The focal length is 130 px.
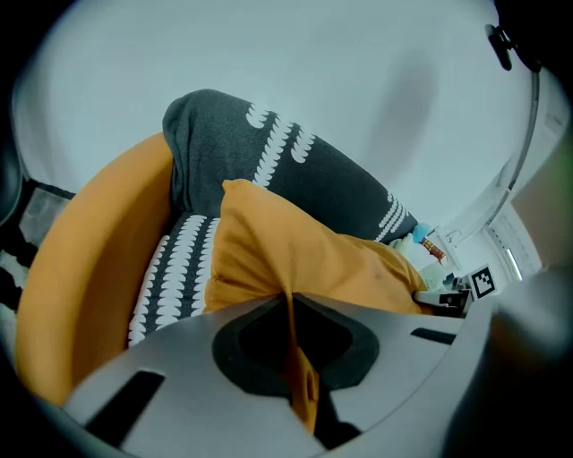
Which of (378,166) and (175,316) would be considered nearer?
(175,316)

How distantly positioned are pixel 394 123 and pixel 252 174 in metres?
0.478

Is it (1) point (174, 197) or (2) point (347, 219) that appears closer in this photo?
(1) point (174, 197)

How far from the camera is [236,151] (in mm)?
267

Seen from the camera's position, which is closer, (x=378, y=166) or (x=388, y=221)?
(x=378, y=166)

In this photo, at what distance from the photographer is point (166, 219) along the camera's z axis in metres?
0.259

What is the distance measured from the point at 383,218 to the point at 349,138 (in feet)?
1.278

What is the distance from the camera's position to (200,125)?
8.33 inches

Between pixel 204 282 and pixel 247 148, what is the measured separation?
29.5cm

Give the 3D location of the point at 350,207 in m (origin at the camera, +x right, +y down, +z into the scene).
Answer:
(0.226, -0.071, 0.453)

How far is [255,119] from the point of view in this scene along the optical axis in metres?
0.245

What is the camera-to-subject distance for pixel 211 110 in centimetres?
20.2

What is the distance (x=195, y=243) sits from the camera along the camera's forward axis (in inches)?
10.78

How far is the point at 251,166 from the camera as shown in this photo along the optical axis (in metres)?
0.296

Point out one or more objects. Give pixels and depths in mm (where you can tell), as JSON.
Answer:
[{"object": "dark backrest", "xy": [269, 161], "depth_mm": 302}, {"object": "pillow", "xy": [304, 258]}]

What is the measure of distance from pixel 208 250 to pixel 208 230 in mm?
63

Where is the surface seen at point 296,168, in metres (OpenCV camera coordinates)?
(0.025, -0.153, 0.330)

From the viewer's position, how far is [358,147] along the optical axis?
1.190ft
